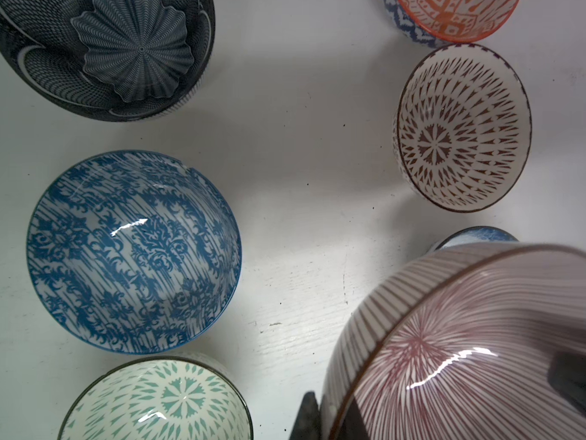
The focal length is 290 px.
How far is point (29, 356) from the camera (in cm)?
21.8
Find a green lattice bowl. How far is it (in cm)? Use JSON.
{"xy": [155, 438], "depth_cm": 23.6}
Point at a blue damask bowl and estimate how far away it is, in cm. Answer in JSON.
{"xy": [135, 250], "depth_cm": 21.6}
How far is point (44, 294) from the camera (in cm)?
16.8
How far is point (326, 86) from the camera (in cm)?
24.4
